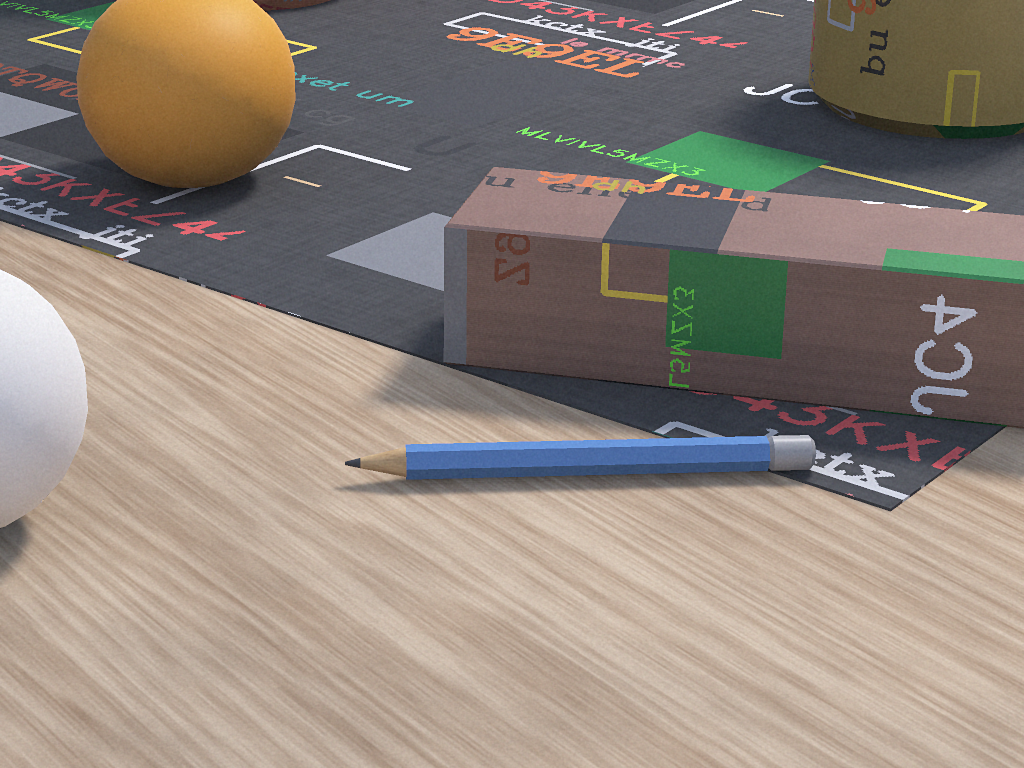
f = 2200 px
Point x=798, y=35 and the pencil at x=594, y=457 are 386 millimetres apart.
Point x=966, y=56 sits 690 millimetres from the camera.
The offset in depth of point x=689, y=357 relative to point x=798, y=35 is -304 millimetres.
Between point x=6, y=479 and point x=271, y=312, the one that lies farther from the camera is point x=271, y=312.
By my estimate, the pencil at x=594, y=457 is 476 millimetres from the camera.
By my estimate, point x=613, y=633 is 420 millimetres from the camera.
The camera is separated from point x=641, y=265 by 511 millimetres.
